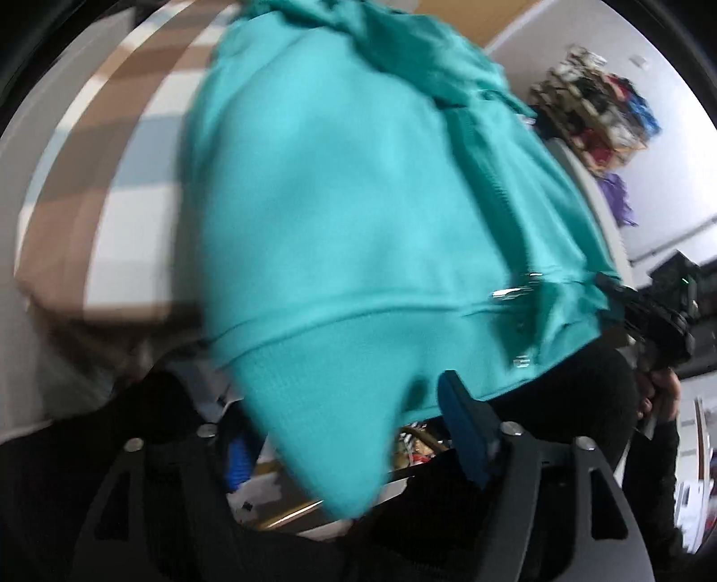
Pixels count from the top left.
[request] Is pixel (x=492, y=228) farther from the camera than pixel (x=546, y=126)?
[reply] Nope
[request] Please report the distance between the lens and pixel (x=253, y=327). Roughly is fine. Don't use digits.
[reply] Eight centimetres
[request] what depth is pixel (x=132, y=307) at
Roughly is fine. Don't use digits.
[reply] Nine centimetres
